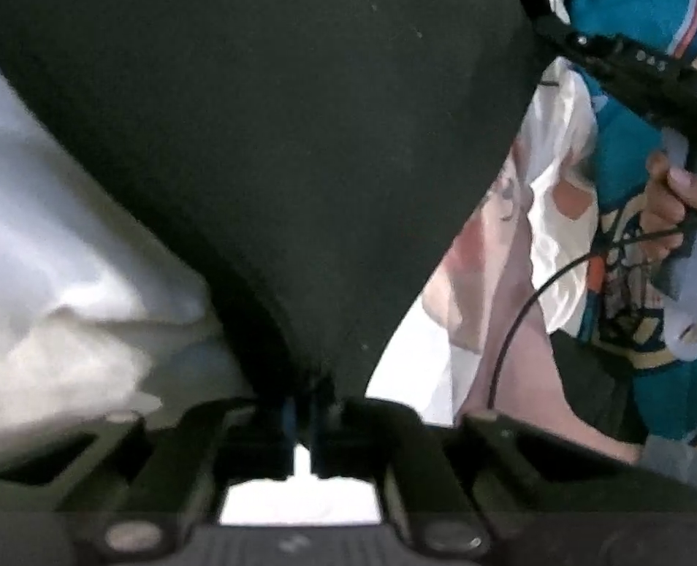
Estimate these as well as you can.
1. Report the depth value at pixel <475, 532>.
2.3 in from the camera.
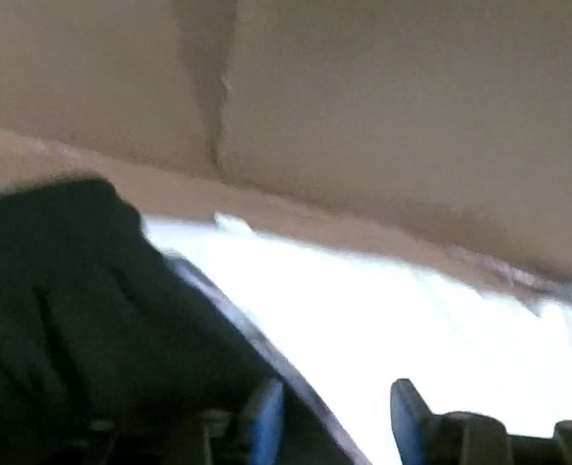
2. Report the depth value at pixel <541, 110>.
6.2 in from the camera.
